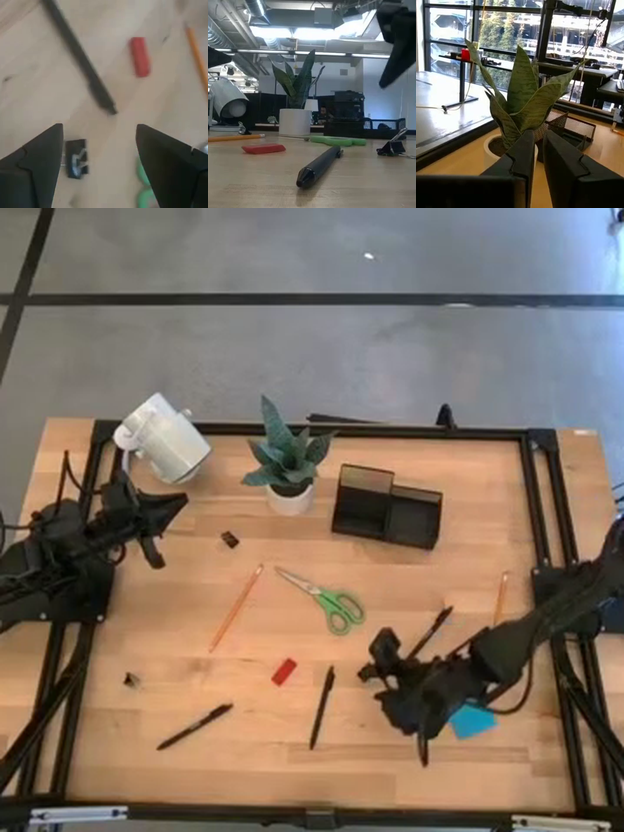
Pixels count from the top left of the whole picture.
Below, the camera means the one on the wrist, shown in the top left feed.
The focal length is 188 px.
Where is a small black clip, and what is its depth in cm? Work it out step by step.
Location: (77, 157)
Edge pixels: (76, 140), (76, 178)
Apparent span = 178 - 140 = 38 px
Real span ≈ 3.3 cm
Depth = focal length × real span / apparent span = 188 × 3.3 / 38 = 16.3 cm
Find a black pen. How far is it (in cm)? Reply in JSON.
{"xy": [79, 55], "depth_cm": 18.4}
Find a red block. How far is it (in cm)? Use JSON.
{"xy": [140, 56], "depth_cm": 22.2}
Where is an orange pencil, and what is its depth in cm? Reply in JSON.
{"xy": [204, 75], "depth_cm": 30.3}
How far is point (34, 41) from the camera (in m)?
0.163
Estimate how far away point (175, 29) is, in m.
0.279
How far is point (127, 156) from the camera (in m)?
0.202
